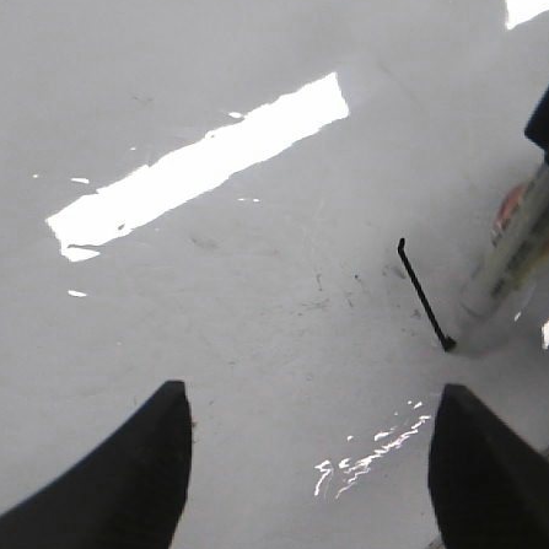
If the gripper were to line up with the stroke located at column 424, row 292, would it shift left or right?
The answer is right.
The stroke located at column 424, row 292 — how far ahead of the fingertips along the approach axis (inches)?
5.5 in more.
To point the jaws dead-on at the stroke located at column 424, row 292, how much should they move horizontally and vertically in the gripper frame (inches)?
It's 2.0 in to the right and 1.4 in down.
